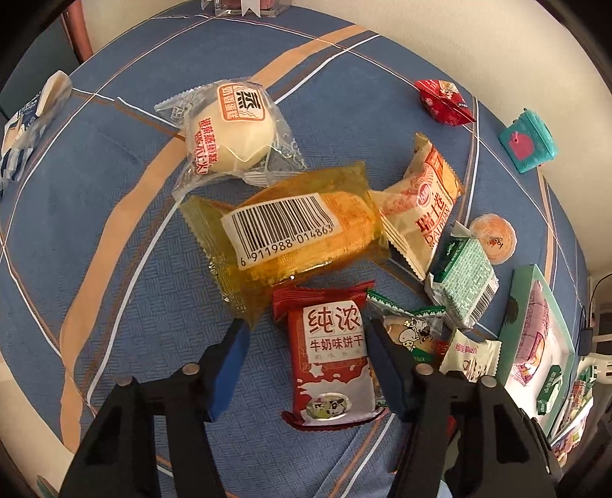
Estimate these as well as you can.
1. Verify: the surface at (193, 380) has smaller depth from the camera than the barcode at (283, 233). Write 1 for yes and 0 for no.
1
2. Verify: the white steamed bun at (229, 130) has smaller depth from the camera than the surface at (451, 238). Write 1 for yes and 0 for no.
1
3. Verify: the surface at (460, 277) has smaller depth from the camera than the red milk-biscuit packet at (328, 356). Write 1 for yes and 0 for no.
0
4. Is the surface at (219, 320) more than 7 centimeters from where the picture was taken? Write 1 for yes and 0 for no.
1
